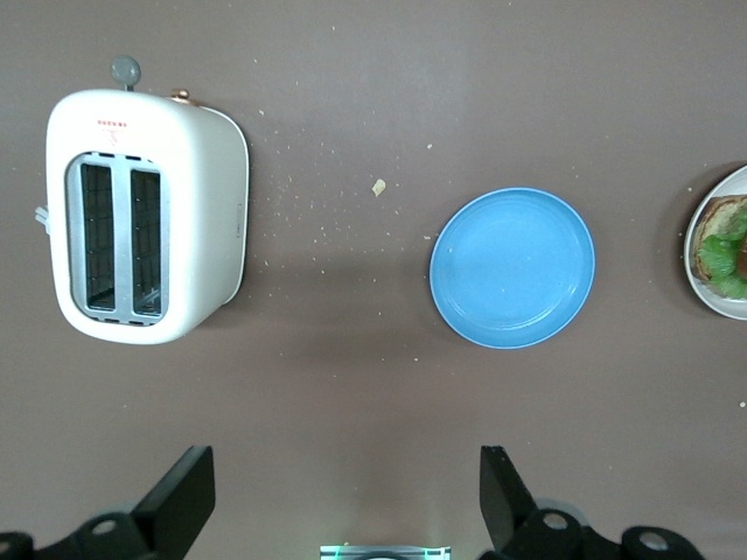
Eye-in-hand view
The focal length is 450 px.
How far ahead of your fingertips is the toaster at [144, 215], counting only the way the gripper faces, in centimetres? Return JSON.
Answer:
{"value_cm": 24.7}
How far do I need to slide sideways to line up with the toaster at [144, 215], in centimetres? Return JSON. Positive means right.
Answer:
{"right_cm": -19.8}
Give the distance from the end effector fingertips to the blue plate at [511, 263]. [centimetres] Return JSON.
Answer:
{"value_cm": 43.8}
